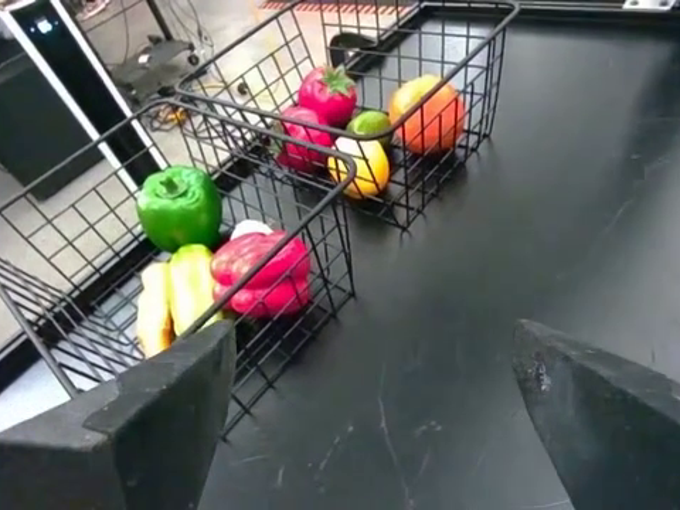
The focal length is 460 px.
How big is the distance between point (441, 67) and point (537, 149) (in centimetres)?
19.5

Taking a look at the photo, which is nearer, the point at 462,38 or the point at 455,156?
the point at 455,156

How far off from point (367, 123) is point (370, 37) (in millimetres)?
248

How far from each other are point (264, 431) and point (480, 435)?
0.149m

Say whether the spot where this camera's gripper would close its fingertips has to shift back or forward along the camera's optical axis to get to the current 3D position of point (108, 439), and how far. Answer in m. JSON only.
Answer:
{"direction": "back", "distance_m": 0.053}

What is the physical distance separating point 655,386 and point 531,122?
18.42 inches

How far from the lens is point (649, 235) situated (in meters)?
0.355

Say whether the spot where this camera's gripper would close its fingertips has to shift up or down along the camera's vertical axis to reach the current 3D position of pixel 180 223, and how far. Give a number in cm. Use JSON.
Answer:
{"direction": "up", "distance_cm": 5.0}

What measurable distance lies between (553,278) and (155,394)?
341 mm

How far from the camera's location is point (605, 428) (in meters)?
0.074

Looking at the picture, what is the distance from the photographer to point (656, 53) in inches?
19.98

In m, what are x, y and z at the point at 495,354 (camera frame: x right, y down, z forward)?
(0.109, 0.070, 0.321)

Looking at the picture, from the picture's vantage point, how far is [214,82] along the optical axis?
3.003 meters

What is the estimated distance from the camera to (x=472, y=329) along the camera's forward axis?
0.340m

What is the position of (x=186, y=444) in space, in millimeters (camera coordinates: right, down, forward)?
(-27, 33, 78)

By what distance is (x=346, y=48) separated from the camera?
26.36 inches

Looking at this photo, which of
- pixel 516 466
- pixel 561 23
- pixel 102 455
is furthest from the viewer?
pixel 561 23

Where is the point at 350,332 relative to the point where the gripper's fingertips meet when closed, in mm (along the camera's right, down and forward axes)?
(0, 41, 256)

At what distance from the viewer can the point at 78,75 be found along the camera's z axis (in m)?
1.362

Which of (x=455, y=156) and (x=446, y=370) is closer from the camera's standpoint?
(x=446, y=370)

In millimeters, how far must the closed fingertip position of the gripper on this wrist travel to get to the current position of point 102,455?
66

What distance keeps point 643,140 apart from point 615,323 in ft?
0.688

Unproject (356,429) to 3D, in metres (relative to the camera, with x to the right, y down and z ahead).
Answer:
(0.011, 0.119, 0.311)

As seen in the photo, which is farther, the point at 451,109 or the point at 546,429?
the point at 451,109

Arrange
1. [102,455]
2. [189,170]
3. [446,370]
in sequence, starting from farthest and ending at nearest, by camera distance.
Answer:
[189,170] > [446,370] > [102,455]

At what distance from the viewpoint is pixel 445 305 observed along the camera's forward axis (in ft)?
1.182

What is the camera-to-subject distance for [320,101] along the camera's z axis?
20.73 inches
